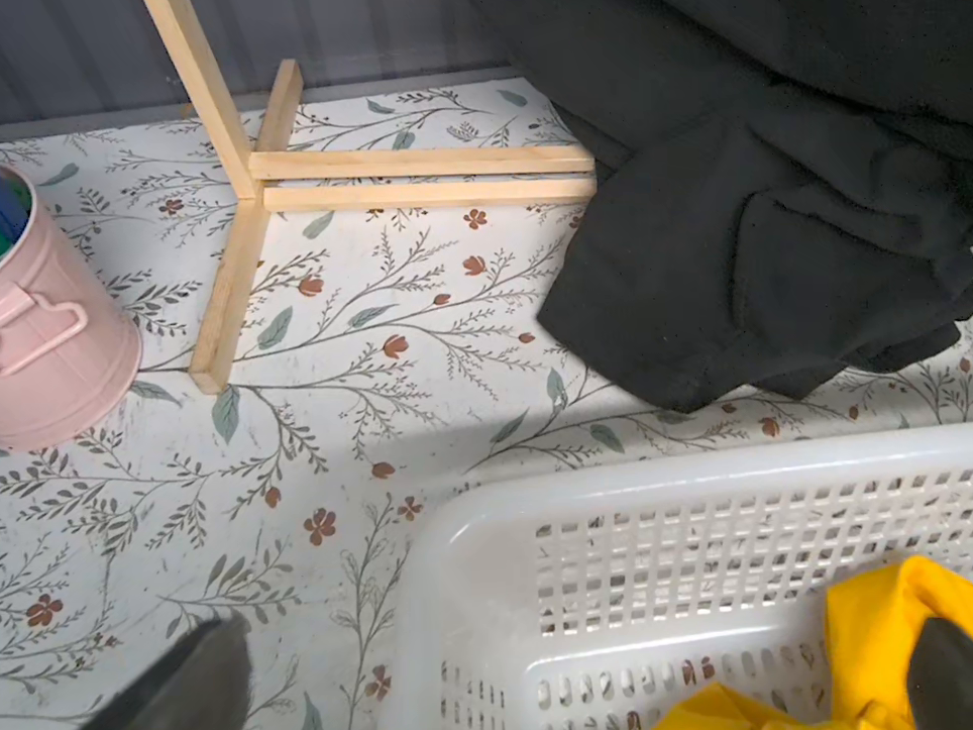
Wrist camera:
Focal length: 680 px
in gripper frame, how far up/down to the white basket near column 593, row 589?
Down by 0.150 meters.
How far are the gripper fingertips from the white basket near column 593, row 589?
0.200 meters.
